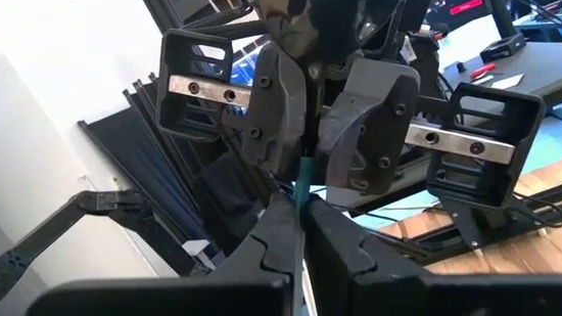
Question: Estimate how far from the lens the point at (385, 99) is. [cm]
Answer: Approximately 14.4 centimeters.

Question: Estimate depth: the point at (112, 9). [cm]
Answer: The camera is 295.6 centimeters from the point at (112, 9).

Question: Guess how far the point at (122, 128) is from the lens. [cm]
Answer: I'd estimate 289.2 centimeters.

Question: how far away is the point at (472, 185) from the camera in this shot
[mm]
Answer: Approximately 166 millimeters.

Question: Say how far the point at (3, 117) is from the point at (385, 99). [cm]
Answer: Around 310.2 centimeters, point to point.

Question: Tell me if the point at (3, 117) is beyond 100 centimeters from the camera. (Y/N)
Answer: Y

